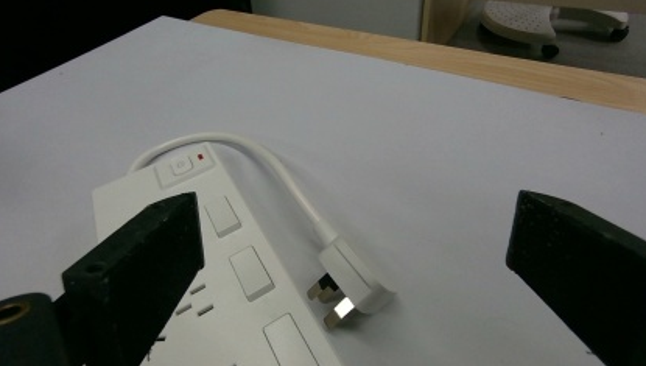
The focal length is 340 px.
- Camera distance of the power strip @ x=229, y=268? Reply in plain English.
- From the lens, the power strip @ x=229, y=268 is about 6.8 inches away.
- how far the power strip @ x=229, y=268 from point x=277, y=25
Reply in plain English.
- As the crow flies, the power strip @ x=229, y=268 to point x=277, y=25 is 17.1 inches.
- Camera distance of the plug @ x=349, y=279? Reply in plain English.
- The camera's distance to the plug @ x=349, y=279 comes out to 6.1 inches.
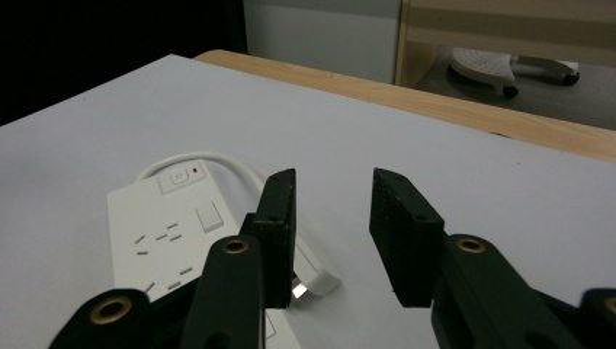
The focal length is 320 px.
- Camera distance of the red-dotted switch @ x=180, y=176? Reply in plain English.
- From the lens, the red-dotted switch @ x=180, y=176 is about 10.6 inches away.
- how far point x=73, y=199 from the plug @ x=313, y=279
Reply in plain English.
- As the crow flies, point x=73, y=199 to the plug @ x=313, y=279 is 10.1 inches.
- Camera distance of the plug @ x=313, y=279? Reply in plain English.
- The camera's distance to the plug @ x=313, y=279 comes out to 7.2 inches.
